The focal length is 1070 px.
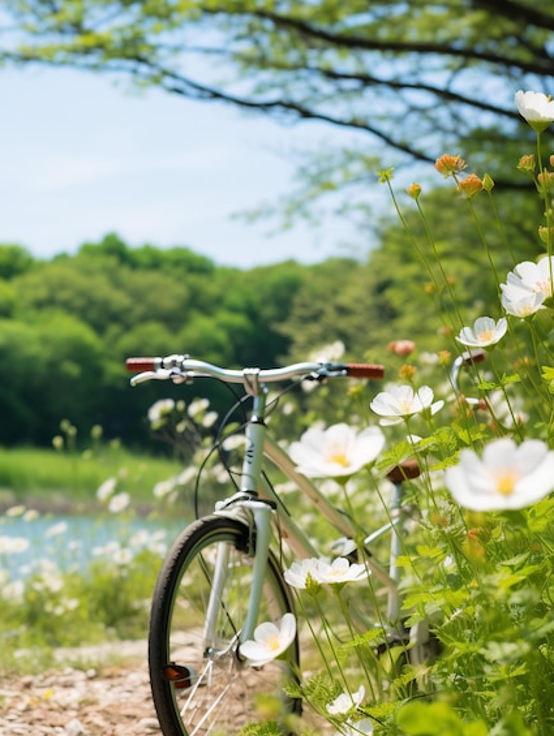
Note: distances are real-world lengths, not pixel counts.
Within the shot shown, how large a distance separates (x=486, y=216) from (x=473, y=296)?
2.23 metres

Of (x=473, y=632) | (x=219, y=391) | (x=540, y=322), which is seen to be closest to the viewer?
(x=473, y=632)

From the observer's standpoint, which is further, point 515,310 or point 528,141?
point 528,141

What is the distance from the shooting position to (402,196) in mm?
16739

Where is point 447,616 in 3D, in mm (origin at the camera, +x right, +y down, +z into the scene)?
(317, 462, 1992)

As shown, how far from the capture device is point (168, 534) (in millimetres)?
6556

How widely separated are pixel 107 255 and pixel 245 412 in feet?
170

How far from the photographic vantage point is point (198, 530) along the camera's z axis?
2.52m

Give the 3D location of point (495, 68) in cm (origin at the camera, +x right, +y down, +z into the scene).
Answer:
(257, -352, 1256)

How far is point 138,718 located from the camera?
381 centimetres

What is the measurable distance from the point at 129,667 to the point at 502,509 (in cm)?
370

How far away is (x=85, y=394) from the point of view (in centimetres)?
4385

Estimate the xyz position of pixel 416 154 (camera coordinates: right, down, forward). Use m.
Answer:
(1.11, -1.70, 8.51)

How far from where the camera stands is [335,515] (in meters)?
3.08

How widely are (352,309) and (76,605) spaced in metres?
30.0

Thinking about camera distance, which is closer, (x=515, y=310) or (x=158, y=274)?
(x=515, y=310)

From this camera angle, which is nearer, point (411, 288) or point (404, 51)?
point (404, 51)

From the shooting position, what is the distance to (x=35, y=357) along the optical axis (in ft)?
142

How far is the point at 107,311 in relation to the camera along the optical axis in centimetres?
4922

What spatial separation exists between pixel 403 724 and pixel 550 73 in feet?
24.3

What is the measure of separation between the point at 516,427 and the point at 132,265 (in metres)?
53.7

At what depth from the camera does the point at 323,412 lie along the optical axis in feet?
29.3

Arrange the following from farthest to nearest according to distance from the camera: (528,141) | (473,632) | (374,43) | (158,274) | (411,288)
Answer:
(158,274), (411,288), (528,141), (374,43), (473,632)
